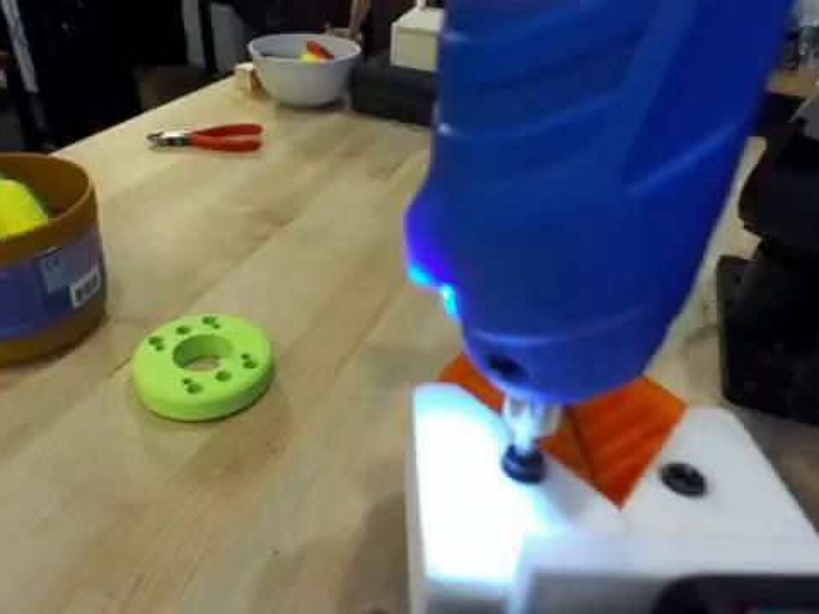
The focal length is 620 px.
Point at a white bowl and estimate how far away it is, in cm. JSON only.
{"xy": [307, 84], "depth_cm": 81.3}
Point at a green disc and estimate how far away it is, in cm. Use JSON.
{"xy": [202, 360], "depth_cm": 41.9}
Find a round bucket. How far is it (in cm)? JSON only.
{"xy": [0, 297], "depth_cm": 37.4}
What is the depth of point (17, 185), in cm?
41.6
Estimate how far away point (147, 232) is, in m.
0.563
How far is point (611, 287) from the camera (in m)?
0.111
